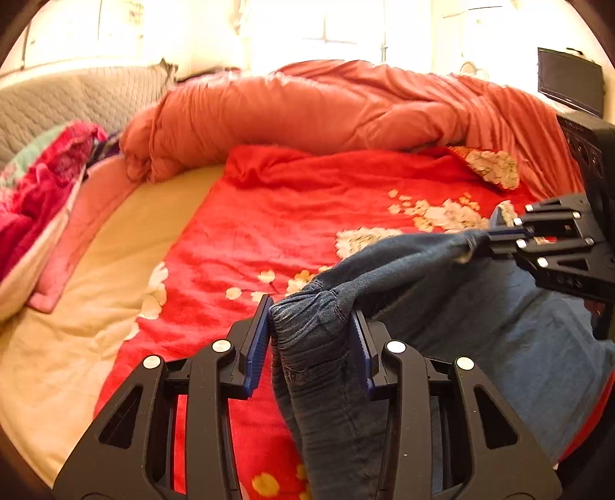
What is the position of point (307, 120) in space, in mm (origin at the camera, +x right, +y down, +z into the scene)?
(1, -279, 475)

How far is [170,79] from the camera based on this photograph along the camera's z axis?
3.839 ft

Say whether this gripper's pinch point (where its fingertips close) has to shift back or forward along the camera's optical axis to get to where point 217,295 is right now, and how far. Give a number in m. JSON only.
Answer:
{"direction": "forward", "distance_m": 0.105}

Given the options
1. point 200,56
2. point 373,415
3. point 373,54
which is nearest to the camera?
point 373,415

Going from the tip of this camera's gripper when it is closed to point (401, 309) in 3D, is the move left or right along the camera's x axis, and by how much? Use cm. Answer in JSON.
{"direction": "right", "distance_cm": 5.2}

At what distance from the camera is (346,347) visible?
0.11 metres

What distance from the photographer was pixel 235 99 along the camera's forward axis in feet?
1.51

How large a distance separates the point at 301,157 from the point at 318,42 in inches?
119.59

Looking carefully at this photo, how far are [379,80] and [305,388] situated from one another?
0.70m

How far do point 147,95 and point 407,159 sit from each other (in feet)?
4.71

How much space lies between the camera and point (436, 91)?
0.47 metres

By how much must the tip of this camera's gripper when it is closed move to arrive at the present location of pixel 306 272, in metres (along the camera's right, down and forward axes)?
(0.000, -0.006, 0.132)

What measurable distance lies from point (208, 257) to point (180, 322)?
98 mm

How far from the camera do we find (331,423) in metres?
0.09

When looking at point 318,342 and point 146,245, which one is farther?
point 146,245

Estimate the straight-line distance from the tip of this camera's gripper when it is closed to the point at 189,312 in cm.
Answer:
15.1

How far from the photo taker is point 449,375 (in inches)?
2.43

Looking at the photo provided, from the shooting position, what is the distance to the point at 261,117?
0.47 metres

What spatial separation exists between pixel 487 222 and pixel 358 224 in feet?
0.82

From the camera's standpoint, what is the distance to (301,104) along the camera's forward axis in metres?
0.46

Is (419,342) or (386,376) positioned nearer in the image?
(386,376)

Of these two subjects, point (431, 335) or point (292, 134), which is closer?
point (431, 335)

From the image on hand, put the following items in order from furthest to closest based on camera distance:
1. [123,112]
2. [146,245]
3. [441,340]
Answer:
[123,112]
[146,245]
[441,340]

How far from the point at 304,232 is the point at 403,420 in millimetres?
300

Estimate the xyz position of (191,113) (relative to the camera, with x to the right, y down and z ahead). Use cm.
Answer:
(-28.9, -33.3, 47.9)

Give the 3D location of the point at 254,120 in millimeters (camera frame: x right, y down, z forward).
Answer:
(-120, -285, 477)

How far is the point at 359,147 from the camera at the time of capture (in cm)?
49.2
